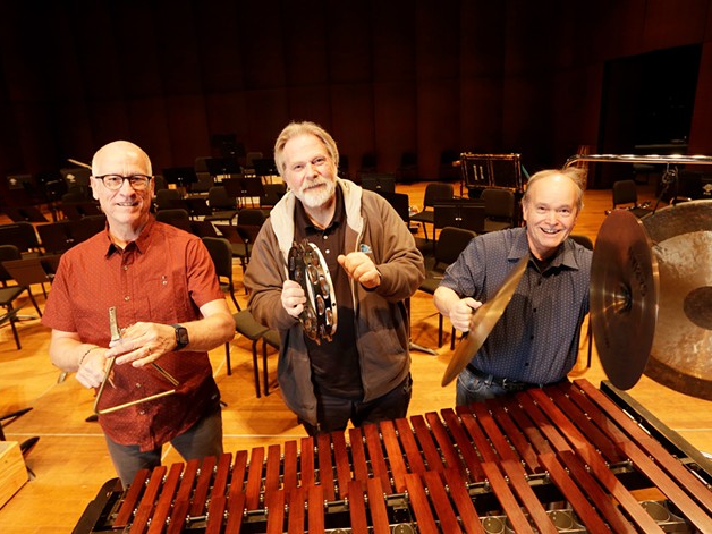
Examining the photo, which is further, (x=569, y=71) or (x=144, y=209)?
(x=569, y=71)

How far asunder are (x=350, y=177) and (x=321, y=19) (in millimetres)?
4669

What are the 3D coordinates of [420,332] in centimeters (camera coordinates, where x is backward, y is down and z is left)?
(-489, 69, -67)

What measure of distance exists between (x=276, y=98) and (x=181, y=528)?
1469cm

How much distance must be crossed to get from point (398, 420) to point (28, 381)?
4.15 metres

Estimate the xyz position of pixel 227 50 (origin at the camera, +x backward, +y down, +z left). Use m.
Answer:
(-14.42, -6.64, 3.94)

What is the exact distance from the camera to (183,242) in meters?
1.94

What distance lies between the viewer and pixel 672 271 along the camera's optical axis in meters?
1.67

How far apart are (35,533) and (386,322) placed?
2.41 metres

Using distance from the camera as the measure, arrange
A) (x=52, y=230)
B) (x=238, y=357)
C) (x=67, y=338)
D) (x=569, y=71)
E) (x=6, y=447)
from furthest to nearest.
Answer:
(x=569, y=71), (x=52, y=230), (x=238, y=357), (x=6, y=447), (x=67, y=338)

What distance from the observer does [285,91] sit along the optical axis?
14654mm

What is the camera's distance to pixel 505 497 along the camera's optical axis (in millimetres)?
1465

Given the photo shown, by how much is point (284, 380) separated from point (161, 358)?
53 centimetres

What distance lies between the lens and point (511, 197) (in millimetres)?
6474

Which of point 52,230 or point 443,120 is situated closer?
point 52,230

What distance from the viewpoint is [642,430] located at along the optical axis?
1.71 meters

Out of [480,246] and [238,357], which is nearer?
[480,246]

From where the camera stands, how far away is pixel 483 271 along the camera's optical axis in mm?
2079

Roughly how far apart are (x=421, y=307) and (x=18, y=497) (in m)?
4.00

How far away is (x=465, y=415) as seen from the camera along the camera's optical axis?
6.12 feet

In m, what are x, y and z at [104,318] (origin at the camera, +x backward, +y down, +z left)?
(-1.85, 0.20, 0.98)

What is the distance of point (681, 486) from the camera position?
1.48 meters

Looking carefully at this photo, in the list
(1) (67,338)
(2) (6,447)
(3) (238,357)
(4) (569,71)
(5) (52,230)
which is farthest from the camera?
(4) (569,71)
